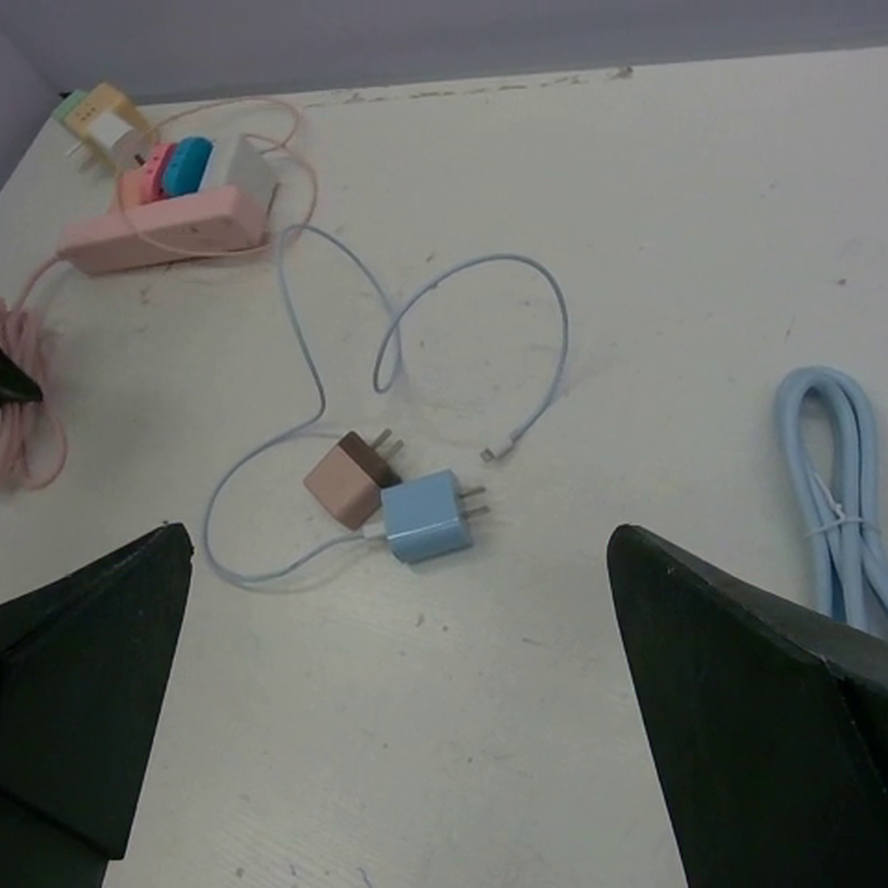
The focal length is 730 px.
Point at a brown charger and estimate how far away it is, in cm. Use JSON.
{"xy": [348, 478], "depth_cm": 42.9}
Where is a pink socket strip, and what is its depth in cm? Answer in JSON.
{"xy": [171, 226], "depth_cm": 57.4}
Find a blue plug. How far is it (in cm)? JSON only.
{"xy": [189, 167], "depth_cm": 58.5}
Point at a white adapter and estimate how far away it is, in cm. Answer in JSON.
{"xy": [245, 167], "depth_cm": 58.7}
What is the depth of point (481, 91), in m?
0.576
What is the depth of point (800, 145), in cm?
44.7
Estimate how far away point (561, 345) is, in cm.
44.5
